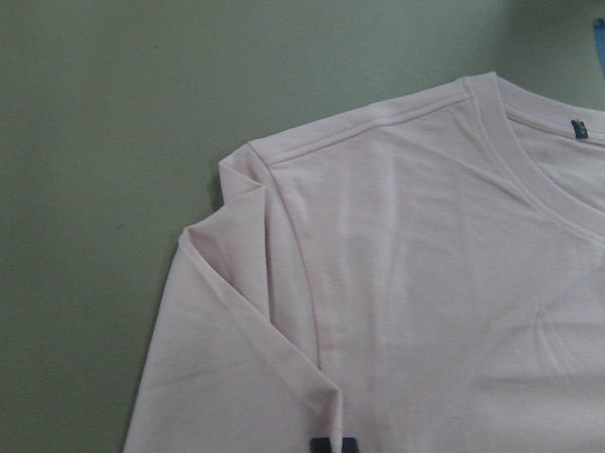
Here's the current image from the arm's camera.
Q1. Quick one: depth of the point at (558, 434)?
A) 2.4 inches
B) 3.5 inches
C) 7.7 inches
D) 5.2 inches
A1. C)

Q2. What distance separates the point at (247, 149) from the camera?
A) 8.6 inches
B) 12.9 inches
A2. A)

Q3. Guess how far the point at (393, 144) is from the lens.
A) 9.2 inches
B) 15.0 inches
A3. A)

